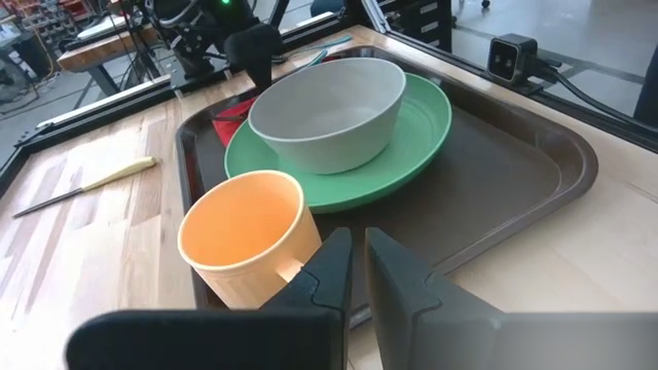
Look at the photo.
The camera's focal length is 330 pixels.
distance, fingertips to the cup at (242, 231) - 172 millimetres
